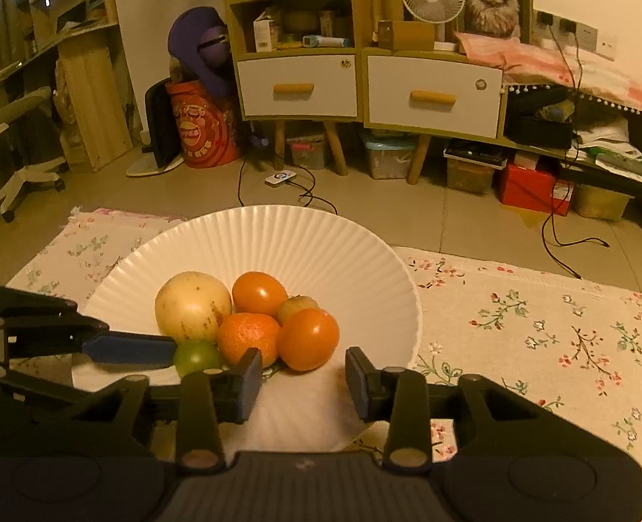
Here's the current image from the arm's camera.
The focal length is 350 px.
distance from camera to the white ribbed plate at 307,241 - 25.7 centimeters
depth reading for the green lime at 196,355 - 18.0 centimeters
Euclidean distance the mandarin at 247,336 to the floral cloth at 544,330 - 19.9 centimeters
range to the large pale yellow fruit at 192,312 - 19.5 centimeters
the floral cloth at 544,330 depth estimate - 21.0 centimeters
camera range to the mandarin at 247,336 - 18.3 centimeters
